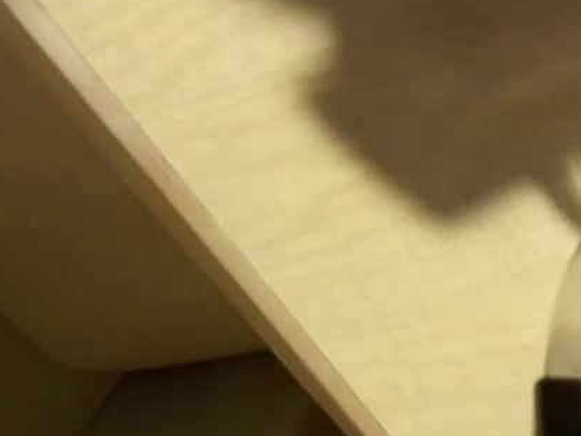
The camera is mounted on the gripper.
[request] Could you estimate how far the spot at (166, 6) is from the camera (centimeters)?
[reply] 35.2
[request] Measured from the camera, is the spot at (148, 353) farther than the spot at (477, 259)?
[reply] Yes.
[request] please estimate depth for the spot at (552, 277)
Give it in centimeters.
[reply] 38.1
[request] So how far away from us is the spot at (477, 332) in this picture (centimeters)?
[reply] 41.7
